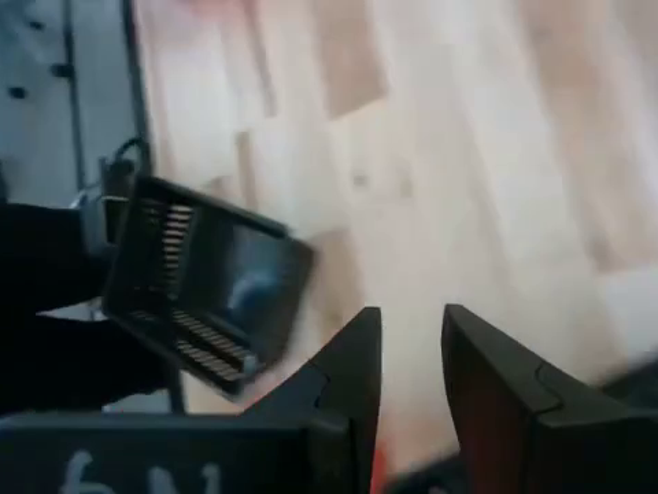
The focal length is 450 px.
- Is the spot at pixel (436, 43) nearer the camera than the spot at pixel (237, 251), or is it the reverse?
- The spot at pixel (436, 43)
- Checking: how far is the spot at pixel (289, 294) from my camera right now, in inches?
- Roughly 12.5 inches
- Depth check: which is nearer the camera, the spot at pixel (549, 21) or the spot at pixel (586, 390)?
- The spot at pixel (586, 390)
